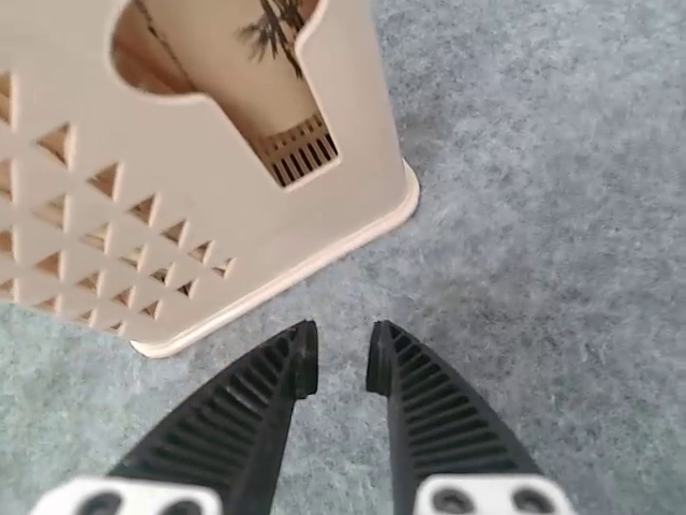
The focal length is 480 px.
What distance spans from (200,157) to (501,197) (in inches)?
4.80

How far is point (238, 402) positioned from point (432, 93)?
179 millimetres

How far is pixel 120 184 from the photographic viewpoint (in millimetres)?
124

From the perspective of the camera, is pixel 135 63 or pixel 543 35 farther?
pixel 543 35

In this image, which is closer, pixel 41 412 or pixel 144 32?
pixel 144 32

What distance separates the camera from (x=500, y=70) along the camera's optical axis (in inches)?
8.80

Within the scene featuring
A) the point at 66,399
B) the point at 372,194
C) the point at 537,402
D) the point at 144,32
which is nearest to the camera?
the point at 144,32

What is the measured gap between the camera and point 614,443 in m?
0.155

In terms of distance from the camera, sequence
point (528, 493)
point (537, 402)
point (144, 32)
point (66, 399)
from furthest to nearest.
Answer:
point (66, 399), point (537, 402), point (144, 32), point (528, 493)

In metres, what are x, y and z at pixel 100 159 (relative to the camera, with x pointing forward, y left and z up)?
(0.115, 0.060, 0.023)

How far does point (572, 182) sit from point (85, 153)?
0.170 m

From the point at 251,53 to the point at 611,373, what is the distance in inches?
5.86

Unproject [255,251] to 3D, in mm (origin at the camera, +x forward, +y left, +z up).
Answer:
(180, 37, 2)

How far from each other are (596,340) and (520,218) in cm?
5.4

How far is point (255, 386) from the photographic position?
0.337 feet

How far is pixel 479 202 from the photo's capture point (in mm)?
200

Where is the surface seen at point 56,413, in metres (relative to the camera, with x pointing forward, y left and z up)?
(0.210, 0.129, -0.067)

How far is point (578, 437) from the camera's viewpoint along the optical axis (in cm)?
15.8

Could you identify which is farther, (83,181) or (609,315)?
(609,315)

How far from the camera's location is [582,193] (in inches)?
7.48

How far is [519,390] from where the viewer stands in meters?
0.167

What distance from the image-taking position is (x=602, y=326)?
0.169 m

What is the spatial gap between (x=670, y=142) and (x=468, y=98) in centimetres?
8.3
